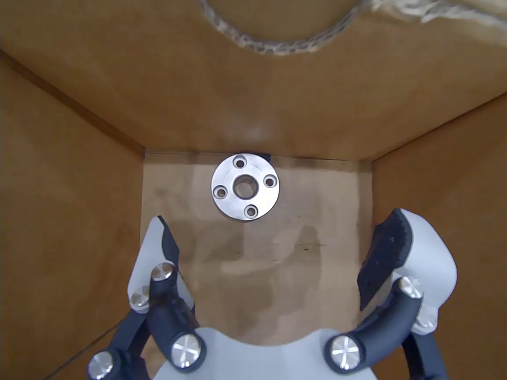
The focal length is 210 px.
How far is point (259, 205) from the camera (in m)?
0.183
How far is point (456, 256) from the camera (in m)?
0.121
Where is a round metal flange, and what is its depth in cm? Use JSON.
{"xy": [245, 183], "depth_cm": 19.7}
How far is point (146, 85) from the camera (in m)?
0.097
